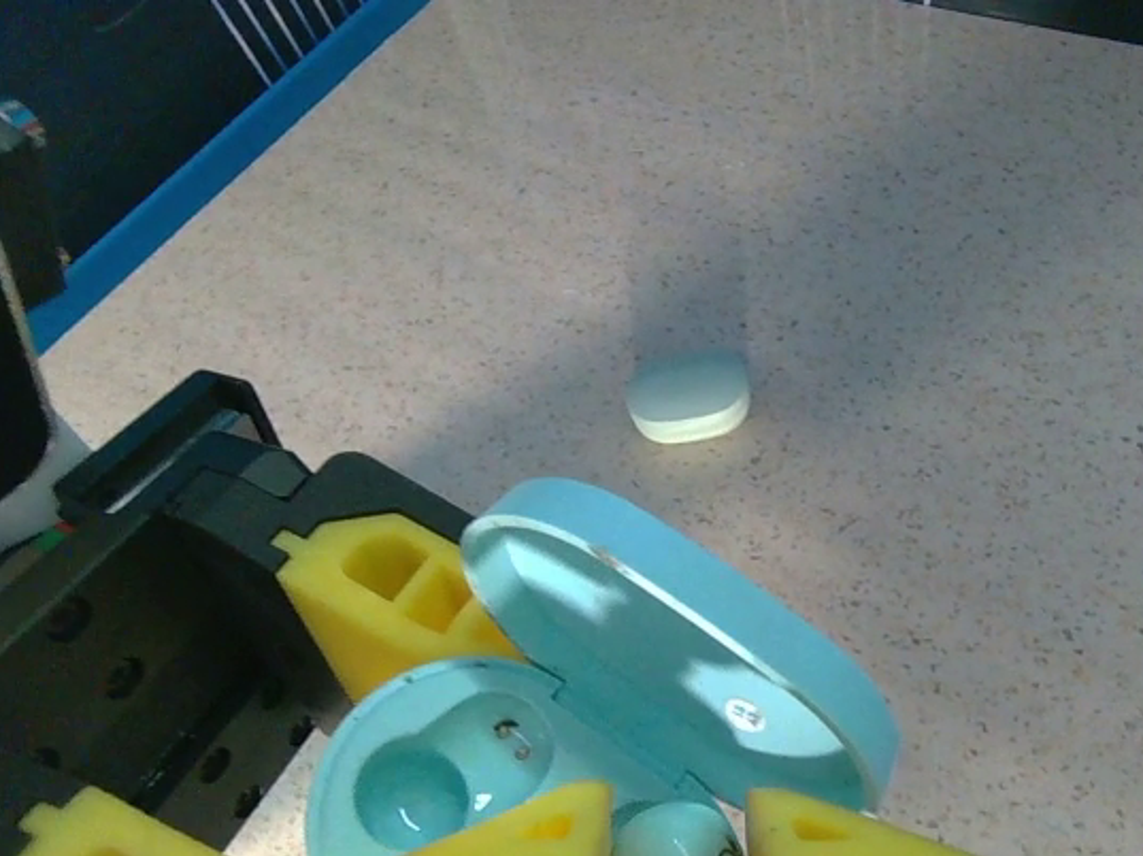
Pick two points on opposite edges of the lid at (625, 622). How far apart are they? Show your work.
Real span ≈ 5.7 cm
Opposite edges: (475, 522), (883, 794)
Apparent span = sqrt((883 - 475)^2 + (794 - 522)^2) = 490 px
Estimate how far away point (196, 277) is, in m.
0.55
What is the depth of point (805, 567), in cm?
36.6
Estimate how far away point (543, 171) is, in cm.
53.0
